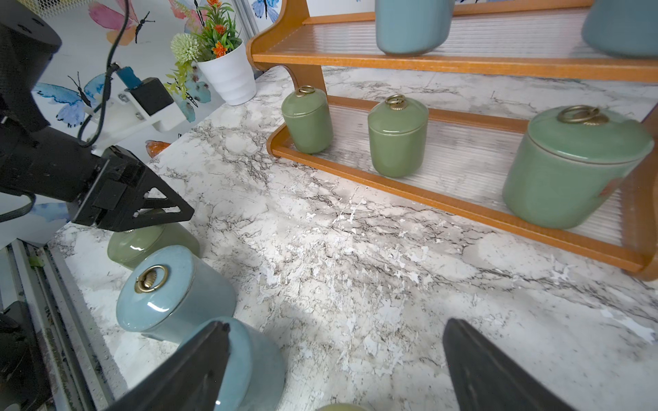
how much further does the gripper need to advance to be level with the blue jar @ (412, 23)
0.193 m.
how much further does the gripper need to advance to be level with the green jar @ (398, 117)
0.226 m.
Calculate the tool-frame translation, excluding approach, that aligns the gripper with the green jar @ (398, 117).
Right by 0.074 m, up by 0.051 m.
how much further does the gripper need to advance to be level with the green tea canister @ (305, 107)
0.304 m.
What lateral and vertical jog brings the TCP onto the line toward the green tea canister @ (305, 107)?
Left by 0.045 m, up by 0.055 m.
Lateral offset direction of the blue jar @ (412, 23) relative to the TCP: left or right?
Right.
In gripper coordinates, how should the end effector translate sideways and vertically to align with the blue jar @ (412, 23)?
Right by 0.067 m, up by 0.131 m.
